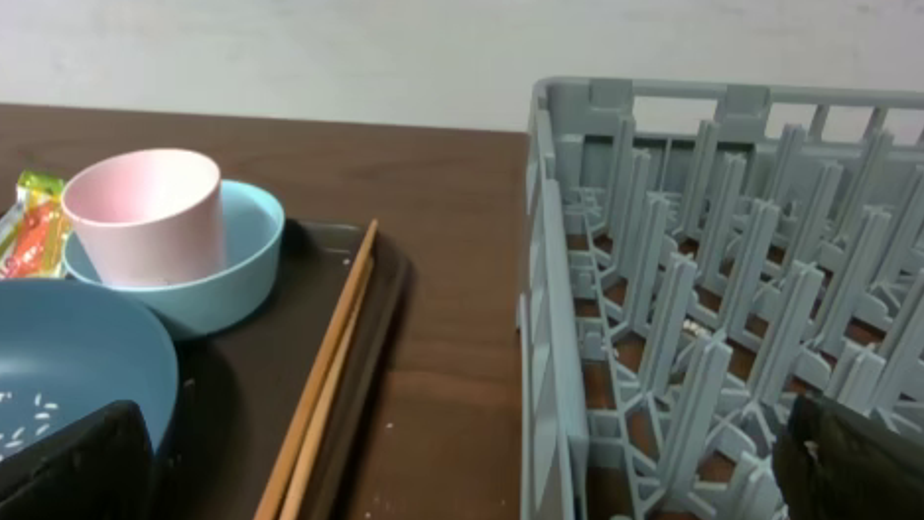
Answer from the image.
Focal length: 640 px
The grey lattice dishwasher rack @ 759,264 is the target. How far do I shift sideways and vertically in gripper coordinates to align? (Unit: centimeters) right: 15.6, down: 8.7
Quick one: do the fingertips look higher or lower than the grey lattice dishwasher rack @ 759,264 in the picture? lower
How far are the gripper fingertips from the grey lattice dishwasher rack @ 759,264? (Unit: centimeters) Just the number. 28.3
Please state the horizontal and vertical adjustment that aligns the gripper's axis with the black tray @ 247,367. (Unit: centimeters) left: 11.0, down: 14.1
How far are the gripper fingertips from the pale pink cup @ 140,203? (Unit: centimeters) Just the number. 30.8
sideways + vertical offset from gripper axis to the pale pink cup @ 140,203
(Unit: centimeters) left: 17.2, down: 6.5
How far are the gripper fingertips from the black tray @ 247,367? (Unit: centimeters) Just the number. 27.0
